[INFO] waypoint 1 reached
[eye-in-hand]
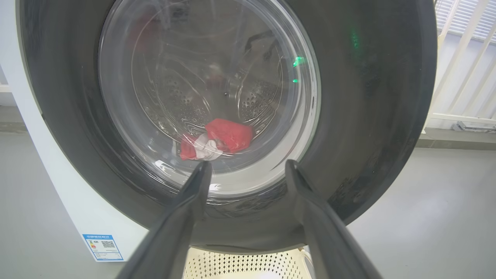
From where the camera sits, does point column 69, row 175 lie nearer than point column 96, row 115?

No.

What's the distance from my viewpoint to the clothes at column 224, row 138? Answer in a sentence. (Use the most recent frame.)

The depth of the clothes at column 224, row 138 is 40.4 centimetres.

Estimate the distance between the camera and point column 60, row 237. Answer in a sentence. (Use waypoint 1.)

The scene depth at point column 60, row 237 is 51.9 centimetres.

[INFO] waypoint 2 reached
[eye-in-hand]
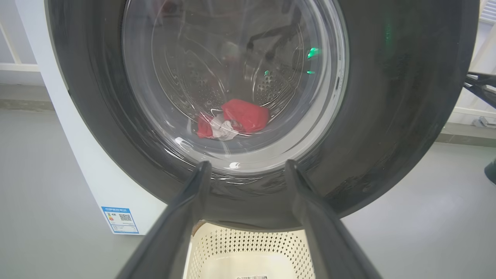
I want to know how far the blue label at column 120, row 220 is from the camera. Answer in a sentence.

In this image, the depth of the blue label at column 120, row 220 is roughly 46.0 centimetres.

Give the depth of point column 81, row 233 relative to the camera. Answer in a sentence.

The scene depth at point column 81, row 233 is 50.3 centimetres.

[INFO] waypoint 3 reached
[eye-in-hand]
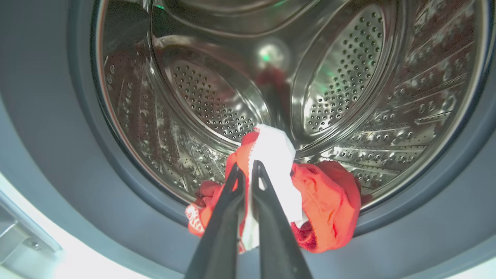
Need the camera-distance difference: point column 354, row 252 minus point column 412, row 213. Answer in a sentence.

In this image, point column 354, row 252 is behind point column 412, row 213 by roughly 3.2 centimetres.

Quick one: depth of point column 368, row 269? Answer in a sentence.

In this image, the depth of point column 368, row 269 is roughly 17.0 centimetres.

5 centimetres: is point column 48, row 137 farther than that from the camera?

Yes.

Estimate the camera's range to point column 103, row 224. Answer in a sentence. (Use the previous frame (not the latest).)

The range from the camera to point column 103, row 224 is 53.0 centimetres.

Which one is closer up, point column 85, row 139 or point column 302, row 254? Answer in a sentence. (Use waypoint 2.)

Of point column 85, row 139 and point column 302, row 254, the one in front from the camera's view is point column 85, row 139.

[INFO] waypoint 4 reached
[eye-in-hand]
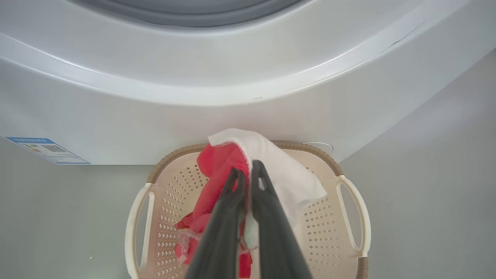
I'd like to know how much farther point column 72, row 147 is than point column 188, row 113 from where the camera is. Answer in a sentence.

Behind point column 188, row 113, at a greater camera distance, sits point column 72, row 147, by 6.5 centimetres.

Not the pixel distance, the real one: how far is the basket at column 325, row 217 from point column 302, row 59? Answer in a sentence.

The basket at column 325, row 217 and point column 302, row 59 sit about 22.8 centimetres from each other.

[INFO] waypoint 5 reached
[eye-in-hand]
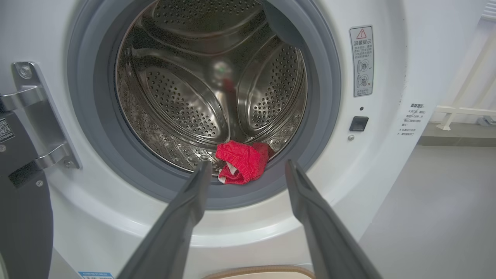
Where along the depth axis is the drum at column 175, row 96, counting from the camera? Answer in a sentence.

The distance between the lens and the drum at column 175, row 96 is 52.6 centimetres.

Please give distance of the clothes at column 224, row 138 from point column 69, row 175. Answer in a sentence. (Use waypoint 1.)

The clothes at column 224, row 138 and point column 69, row 175 are 29.6 centimetres apart.

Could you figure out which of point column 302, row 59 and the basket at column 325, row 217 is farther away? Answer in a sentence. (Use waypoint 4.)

Ranking point column 302, row 59 and the basket at column 325, row 217 by depth, the farther comes out as the basket at column 325, row 217.

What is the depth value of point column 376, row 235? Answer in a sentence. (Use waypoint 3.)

Along the camera's viewing axis, point column 376, row 235 is 17.9 centimetres out.

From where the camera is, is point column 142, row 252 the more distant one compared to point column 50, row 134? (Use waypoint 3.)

Yes.

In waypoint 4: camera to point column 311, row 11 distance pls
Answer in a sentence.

The distance from the camera to point column 311, row 11 comes out to 15.2 centimetres.

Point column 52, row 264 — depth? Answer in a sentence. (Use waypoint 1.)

Point column 52, row 264 has a depth from the camera of 45.3 centimetres.

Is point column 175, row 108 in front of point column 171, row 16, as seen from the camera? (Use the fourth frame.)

No.

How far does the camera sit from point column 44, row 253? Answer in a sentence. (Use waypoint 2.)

The scene depth at point column 44, row 253 is 44.6 centimetres.

